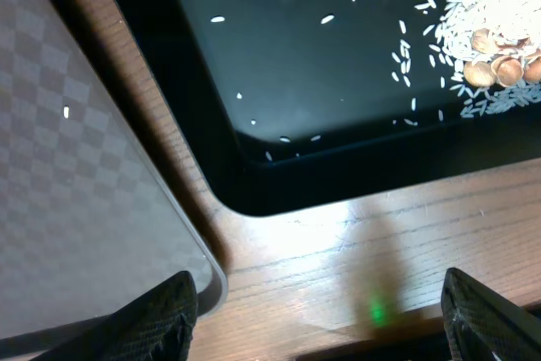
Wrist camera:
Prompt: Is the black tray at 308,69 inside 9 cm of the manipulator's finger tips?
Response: no

